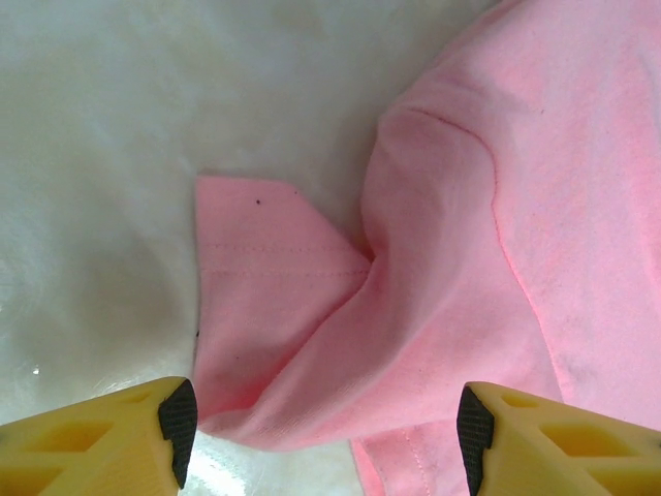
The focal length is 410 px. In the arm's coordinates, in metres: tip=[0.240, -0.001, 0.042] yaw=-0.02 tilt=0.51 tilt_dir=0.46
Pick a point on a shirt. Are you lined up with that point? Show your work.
Shirt: at (465, 259)
Where the gripper would land: (283, 349)
Error right in the picture ≈ 0.060 m
Error up in the picture ≈ 0.022 m
Picture right, in the arm's axes = (cos(yaw), sin(yaw)) = (cos(-0.02), sin(-0.02)) = (1.000, -0.020)
Picture up, in the arm's axes = (-sin(yaw), cos(yaw)) = (0.020, 1.000)
Move = error right · picture right + error up · picture up = 0.060 · (1.000, -0.020) + 0.022 · (0.020, 1.000) = (0.060, 0.021) m
New position = tip + move = (0.240, -0.001) + (0.060, 0.021) = (0.300, 0.020) m
Distance to move = √(0.060² + 0.021²) = 0.064 m
Lined up (within 0.02 m)? 0.064 ≥ 0.02, so no
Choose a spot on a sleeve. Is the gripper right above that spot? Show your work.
Sleeve: at (270, 280)
Where the gripper would land: (283, 349)
Error right in the picture ≈ -0.003 m
Error up in the picture ≈ 0.020 m
Picture right, in the arm's axes = (cos(yaw), sin(yaw)) = (cos(-0.02), sin(-0.02)) = (1.000, -0.020)
Picture up, in the arm's axes = (-sin(yaw), cos(yaw)) = (0.020, 1.000)
Move = error right · picture right + error up · picture up = -0.003 · (1.000, -0.020) + 0.020 · (0.020, 1.000) = (-0.003, 0.020) m
New position = tip + move = (0.240, -0.001) + (-0.003, 0.020) = (0.237, 0.019) m
Distance to move = √((-0.003)² + 0.020²) = 0.02022 m
Lined up (within 0.02 m)? 0.02022 ≥ 0.02, so no
